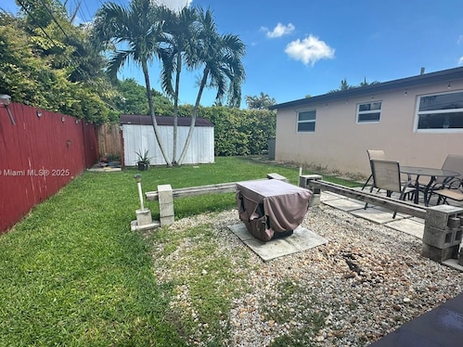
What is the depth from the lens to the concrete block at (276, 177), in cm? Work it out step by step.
Edge pixels: (266, 176), (287, 179)
Real size parallel to the image plane ≈ 39.5 cm
Apparent size = sqrt((287 - 266)^2 + (179 - 176)^2) = 21 px
Focal length ≈ 230 px
Depth = focal length * real size / apparent size = 230 * 39.5 / 21 = 432.6 cm
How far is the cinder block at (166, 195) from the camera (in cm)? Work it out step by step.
Edge pixels: (165, 184), (165, 203)
Real size parallel to the image plane ≈ 30.4 cm
Apparent size = 203 - 184 = 19 px
Depth = focal length * real size / apparent size = 230 * 30.4 / 19 = 368.0 cm
